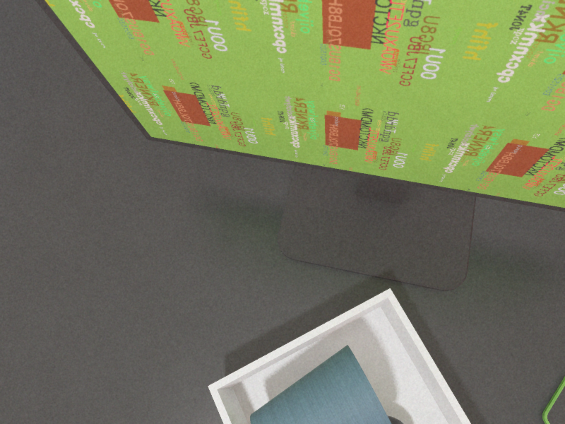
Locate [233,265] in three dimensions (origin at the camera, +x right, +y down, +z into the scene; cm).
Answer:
(-5.9, 6.4, 55.6)

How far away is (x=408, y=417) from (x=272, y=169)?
323 mm

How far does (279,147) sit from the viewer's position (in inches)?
17.82

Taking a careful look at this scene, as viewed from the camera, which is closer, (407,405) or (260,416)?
(260,416)

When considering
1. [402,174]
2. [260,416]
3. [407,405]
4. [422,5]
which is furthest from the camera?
[407,405]

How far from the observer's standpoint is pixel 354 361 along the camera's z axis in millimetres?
404

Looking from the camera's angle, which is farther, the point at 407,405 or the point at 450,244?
the point at 450,244

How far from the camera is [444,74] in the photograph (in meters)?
0.293

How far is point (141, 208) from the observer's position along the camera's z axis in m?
0.591

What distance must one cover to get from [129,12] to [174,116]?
14.0 cm

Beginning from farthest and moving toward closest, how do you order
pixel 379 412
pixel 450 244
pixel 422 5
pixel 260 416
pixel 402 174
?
pixel 450 244 → pixel 402 174 → pixel 260 416 → pixel 379 412 → pixel 422 5

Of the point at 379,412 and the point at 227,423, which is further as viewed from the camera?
the point at 227,423

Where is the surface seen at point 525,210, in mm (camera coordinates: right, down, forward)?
(284, -2, 542)

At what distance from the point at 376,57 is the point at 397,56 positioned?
0.013 metres

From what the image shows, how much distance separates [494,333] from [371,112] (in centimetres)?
30.2

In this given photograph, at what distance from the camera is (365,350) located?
0.508m

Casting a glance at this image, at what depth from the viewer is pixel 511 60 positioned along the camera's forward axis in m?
0.268

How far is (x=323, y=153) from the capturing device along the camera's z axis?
1.455 feet

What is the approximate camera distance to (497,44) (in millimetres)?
258

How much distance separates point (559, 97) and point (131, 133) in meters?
0.510

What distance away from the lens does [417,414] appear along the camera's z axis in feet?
1.583

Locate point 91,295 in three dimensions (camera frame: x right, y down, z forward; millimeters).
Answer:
(-232, 101, 561)

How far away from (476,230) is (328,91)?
298 millimetres
